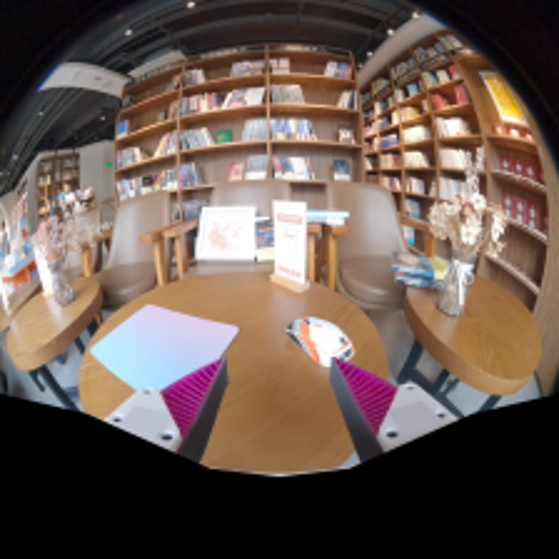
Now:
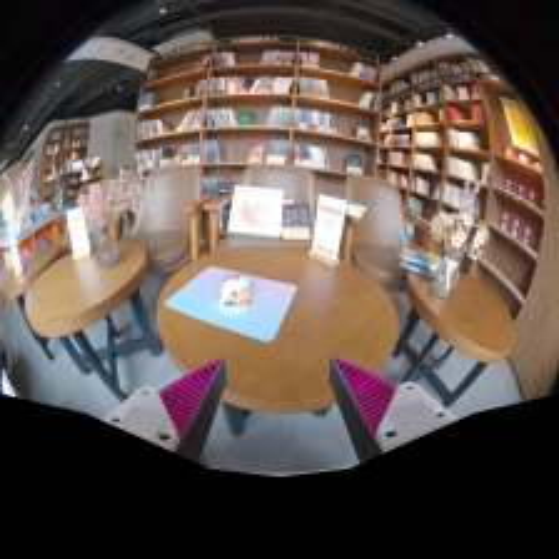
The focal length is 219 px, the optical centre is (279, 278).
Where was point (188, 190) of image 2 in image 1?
[157, 218]
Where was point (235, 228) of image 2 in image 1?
[205, 254]
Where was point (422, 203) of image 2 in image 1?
[420, 204]
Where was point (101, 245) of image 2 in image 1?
[55, 283]
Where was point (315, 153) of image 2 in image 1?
[297, 164]
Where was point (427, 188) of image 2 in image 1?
[423, 187]
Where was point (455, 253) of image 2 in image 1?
[467, 252]
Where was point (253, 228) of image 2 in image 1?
[224, 252]
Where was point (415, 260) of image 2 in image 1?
[415, 270]
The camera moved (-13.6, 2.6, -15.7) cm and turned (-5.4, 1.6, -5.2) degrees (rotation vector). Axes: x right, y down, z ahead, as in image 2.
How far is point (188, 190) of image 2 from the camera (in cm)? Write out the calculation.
Match in image 1: (157, 218)
Lens distortion: too large to triangulate
Depth ≈ 117.6 cm
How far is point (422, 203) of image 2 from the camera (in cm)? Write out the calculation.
Match in image 1: (420, 204)
Lens distortion: too large to triangulate
Depth ≈ 252.9 cm
